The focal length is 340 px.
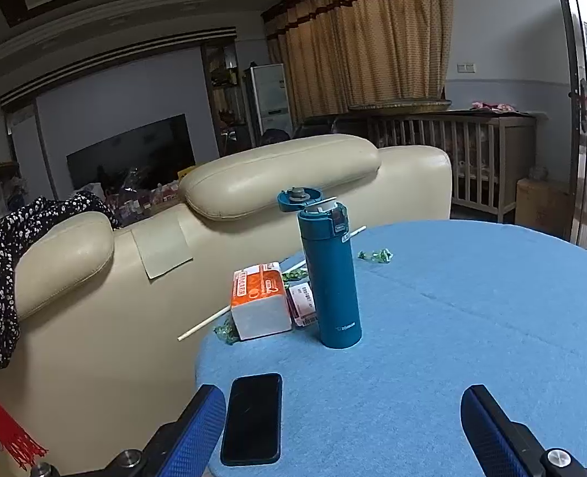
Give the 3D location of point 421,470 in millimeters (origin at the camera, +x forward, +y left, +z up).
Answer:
(264, -125, -231)

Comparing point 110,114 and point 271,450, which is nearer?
point 271,450

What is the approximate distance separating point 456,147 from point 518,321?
6.621ft

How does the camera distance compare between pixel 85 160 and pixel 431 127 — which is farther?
pixel 85 160

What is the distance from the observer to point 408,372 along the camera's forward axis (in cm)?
40.0

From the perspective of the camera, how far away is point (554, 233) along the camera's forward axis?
5.921 feet

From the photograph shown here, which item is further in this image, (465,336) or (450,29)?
(450,29)

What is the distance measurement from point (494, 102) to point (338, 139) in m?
2.264

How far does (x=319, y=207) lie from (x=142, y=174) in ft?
13.434

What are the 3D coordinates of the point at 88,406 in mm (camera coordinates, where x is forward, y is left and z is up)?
(612, 495, -354)

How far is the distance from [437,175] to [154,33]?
14.365 feet

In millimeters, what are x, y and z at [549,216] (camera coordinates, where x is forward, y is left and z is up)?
(1812, -1693, 225)

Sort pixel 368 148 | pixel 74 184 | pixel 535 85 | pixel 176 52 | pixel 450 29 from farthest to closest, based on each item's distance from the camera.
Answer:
pixel 176 52 → pixel 74 184 → pixel 450 29 → pixel 535 85 → pixel 368 148

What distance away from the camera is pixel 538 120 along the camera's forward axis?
201.1 centimetres

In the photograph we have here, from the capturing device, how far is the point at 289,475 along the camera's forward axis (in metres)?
0.294

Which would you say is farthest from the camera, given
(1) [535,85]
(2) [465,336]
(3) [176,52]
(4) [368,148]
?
(3) [176,52]

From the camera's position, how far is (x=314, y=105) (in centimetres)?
421.3

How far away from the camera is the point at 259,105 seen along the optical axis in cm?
447.8

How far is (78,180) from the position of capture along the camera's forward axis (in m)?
3.556

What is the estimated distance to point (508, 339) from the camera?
16.00 inches

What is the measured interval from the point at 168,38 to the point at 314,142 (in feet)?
13.773

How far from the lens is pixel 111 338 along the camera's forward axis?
0.634 m

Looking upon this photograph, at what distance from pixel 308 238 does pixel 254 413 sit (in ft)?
0.755
